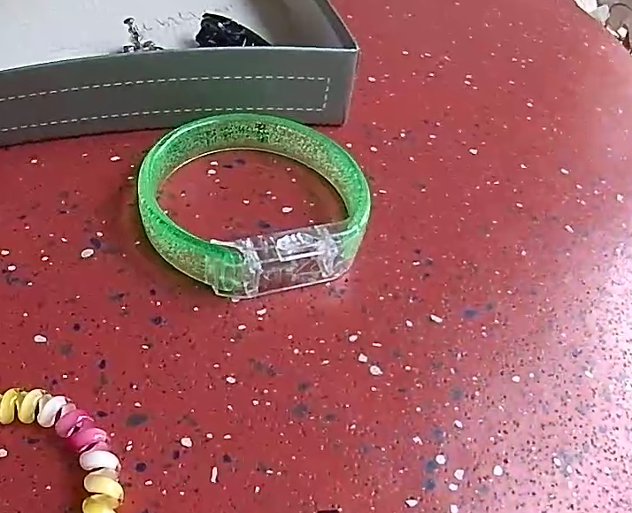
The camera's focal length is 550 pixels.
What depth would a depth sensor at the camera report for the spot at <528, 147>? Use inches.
9.6
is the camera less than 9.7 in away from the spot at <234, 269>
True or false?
true
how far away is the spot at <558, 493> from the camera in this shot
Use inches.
5.4
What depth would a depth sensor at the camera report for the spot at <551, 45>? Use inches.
13.8
